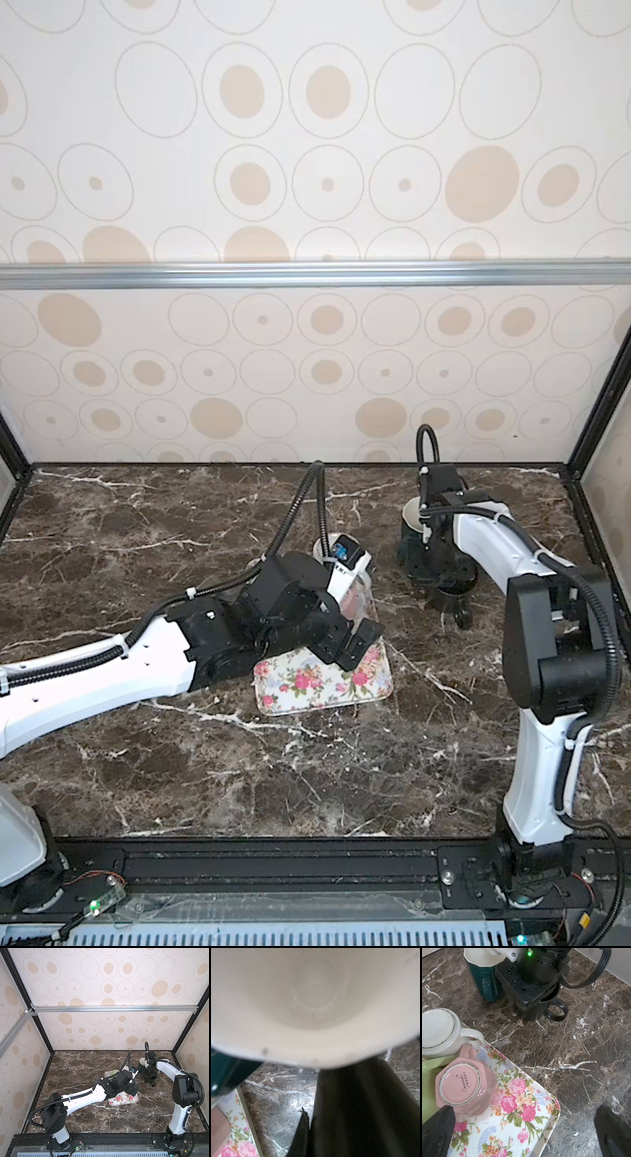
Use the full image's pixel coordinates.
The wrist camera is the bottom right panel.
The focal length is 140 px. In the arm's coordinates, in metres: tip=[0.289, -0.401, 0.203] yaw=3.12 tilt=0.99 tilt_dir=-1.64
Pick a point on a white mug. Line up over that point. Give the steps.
White mug: pixel (431, 1032)
Spot straight below the gripper: (517, 1117)
Gap right in the image ≈ -0.140 m
Gap up in the image ≈ 0.109 m
Image right, in the arm's axes = (cos(yaw), sin(yaw)) = (cos(3.12), sin(3.12)) = (-1.000, 0.022)
Image up, in the arm's axes = (-sin(yaw), cos(yaw)) = (-0.022, -1.000)
Move = gap right × image right + gap up × image up = -0.140 × (-1.000, 0.022) + 0.109 × (-0.022, -1.000) = (0.138, -0.112) m
Goal = tip + move = (0.289, -0.401) + (0.138, -0.112) = (0.427, -0.513) m
Length of the move = √(0.138² + (-0.112)²) = 0.178 m
Lined up before the move (within 0.02 m)? 0.178 ≥ 0.02, so no
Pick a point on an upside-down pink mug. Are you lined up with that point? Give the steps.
Upside-down pink mug: pixel (463, 1086)
Spot straight below the gripper: (517, 1117)
Gap right in the image ≈ -0.069 m
Gap up in the image ≈ 0.029 m
Image right, in the arm's axes = (cos(yaw), sin(yaw)) = (cos(3.12), sin(3.12)) = (-1.000, 0.022)
Image up, in the arm's axes = (-sin(yaw), cos(yaw)) = (-0.022, -1.000)
Move = gap right × image right + gap up × image up = -0.069 × (-1.000, 0.022) + 0.029 × (-0.022, -1.000) = (0.068, -0.031) m
Goal = tip + move = (0.289, -0.401) + (0.068, -0.031) = (0.357, -0.432) m
Length of the move = √(0.068² + (-0.031)²) = 0.075 m
Lined up (within 0.02 m)? 0.075 ≥ 0.02, so no
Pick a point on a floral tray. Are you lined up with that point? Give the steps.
Floral tray: pixel (521, 1126)
Spot straight below the gripper: (517, 1117)
Gap right in the image ≈ 0.006 m
Gap up in the image ≈ -0.013 m
Image right, in the arm's axes = (cos(yaw), sin(yaw)) = (cos(3.12), sin(3.12)) = (-1.000, 0.022)
Image up, in the arm's axes = (-sin(yaw), cos(yaw)) = (-0.022, -1.000)
Move = gap right × image right + gap up × image up = 0.006 × (-1.000, 0.022) + (-0.013) × (-0.022, -1.000) = (-0.006, 0.013) m
Goal = tip + move = (0.289, -0.401) + (-0.006, 0.013) = (0.283, -0.388) m
Length of the move = √((-0.006)² + 0.013²) = 0.014 m
Lined up (within 0.02 m)? 0.014 < 0.02, so yes
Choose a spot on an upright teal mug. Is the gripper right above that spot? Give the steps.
Upright teal mug: pixel (480, 970)
Spot straight below the gripper: (517, 1117)
Gap right in the image ≈ -0.075 m
Gap up in the image ≈ 0.220 m
Image right, in the arm's axes = (cos(yaw), sin(yaw)) = (cos(3.12), sin(3.12)) = (-1.000, 0.022)
Image up, in the arm's axes = (-sin(yaw), cos(yaw)) = (-0.022, -1.000)
Move = gap right × image right + gap up × image up = -0.075 × (-1.000, 0.022) + 0.220 × (-0.022, -1.000) = (0.070, -0.222) m
Goal = tip + move = (0.289, -0.401) + (0.070, -0.222) = (0.359, -0.623) m
Length of the move = √(0.070² + (-0.222)²) = 0.233 m
Lined up (within 0.02 m)? 0.233 ≥ 0.02, so no
